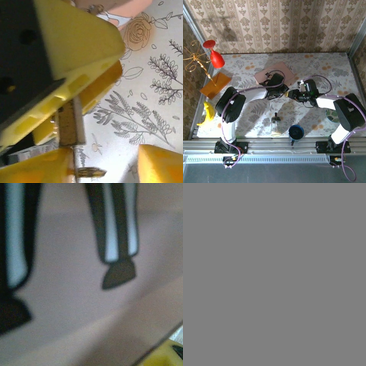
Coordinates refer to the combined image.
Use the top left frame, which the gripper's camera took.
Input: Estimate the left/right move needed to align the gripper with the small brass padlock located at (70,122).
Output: 1.4 centimetres left
